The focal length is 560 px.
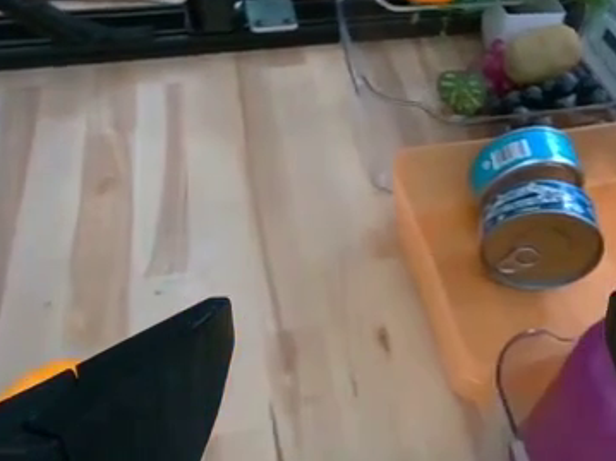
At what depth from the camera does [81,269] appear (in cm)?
43.8

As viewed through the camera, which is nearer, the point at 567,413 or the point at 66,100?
the point at 567,413

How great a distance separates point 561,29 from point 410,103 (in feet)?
0.511

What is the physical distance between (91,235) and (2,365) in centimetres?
11.3

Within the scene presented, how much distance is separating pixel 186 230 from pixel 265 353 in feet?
0.426

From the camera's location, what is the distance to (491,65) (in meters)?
0.513

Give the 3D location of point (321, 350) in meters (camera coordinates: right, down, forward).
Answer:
(0.010, 0.082, 0.387)

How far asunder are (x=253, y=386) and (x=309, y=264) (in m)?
0.104

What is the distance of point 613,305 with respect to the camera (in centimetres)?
10.0

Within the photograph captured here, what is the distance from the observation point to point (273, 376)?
0.377m

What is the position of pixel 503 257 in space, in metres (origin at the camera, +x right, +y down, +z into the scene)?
(0.142, 0.020, 0.393)

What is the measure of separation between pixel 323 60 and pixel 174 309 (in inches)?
12.86

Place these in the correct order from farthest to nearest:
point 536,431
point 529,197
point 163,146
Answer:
point 163,146 → point 529,197 → point 536,431

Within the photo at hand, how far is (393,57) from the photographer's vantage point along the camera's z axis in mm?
609

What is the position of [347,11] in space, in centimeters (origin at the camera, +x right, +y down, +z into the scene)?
(4.7, -25.4, 64.5)

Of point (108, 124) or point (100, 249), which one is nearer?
point (100, 249)

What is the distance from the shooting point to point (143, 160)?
51.2 centimetres

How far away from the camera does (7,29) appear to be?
0.611 meters

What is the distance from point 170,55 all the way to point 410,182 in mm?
320

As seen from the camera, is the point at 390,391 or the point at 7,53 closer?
the point at 390,391

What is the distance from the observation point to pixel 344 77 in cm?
58.5

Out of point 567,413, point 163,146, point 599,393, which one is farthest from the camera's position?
point 163,146

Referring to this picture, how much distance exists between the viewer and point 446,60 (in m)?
0.603
